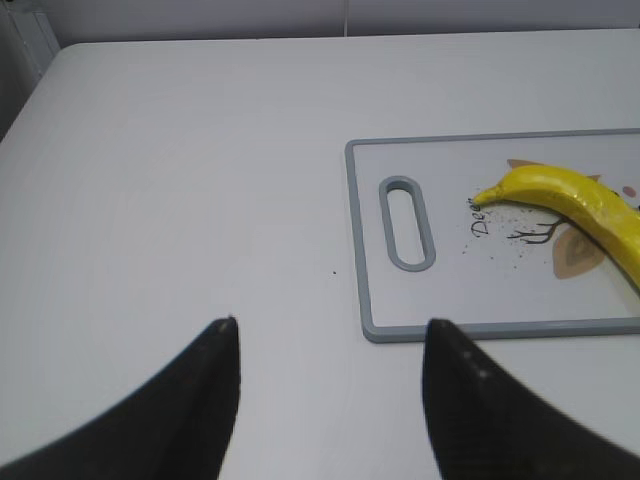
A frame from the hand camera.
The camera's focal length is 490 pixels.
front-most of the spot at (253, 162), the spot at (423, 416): The spot at (423, 416)
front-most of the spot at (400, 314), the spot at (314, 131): The spot at (400, 314)
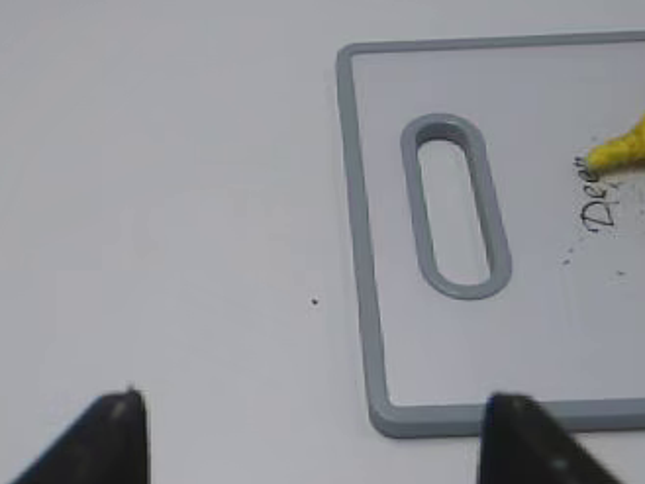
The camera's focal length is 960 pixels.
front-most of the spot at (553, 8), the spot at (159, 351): The spot at (159, 351)
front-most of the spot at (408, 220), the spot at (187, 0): The spot at (408, 220)
